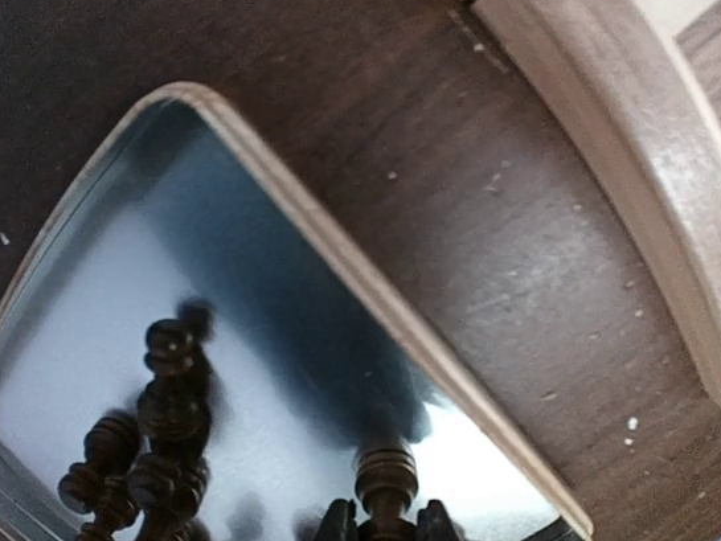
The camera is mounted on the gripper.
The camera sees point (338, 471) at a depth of twelve centimetres.
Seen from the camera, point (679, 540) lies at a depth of fourteen centimetres.
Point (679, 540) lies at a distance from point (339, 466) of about sixteen centimetres.
